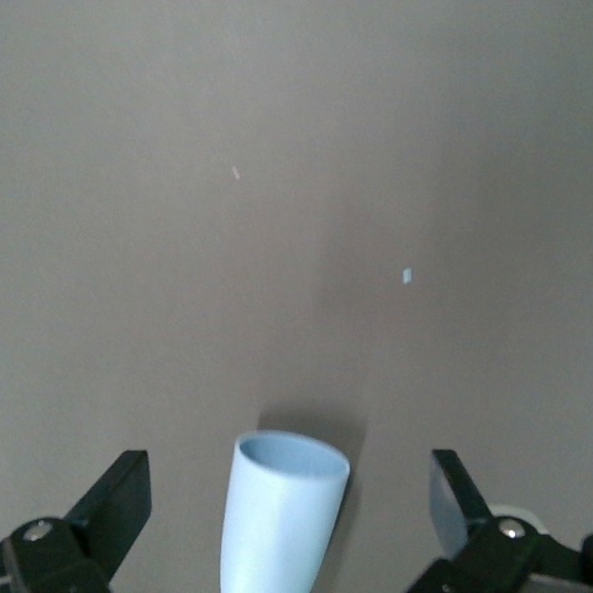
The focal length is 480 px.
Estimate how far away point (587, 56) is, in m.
0.399
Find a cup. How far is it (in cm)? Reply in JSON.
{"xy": [288, 476], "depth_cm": 28.2}
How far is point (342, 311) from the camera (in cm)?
36.9
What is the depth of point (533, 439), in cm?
36.7
